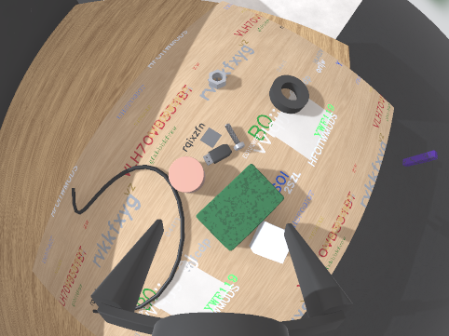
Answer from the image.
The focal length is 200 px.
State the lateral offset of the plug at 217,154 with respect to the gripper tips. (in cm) 1.1 centimetres to the left to line up with the plug at 217,154.
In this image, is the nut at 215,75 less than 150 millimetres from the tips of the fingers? Nope
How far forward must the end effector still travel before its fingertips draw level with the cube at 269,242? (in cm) The cube at 269,242 is 5.3 centimetres ahead.
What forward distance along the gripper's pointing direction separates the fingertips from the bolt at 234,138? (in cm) 14.3 centimetres more.
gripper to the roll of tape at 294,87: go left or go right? Right for the roll of tape at 294,87.
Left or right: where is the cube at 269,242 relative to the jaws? It's right for the cube at 269,242.
